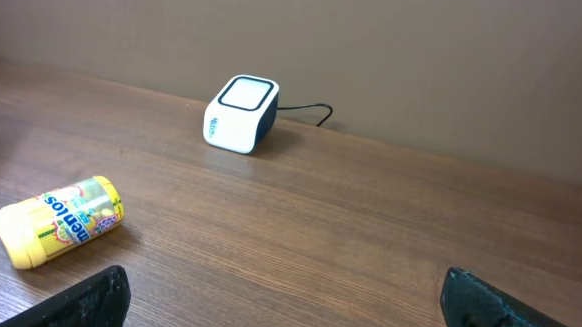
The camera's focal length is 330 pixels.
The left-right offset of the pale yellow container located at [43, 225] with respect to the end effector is 0.207 meters left.
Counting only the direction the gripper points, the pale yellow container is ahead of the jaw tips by 0.153 meters.
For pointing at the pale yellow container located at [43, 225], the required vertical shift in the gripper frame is down.
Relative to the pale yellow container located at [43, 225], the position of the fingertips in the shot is lower.
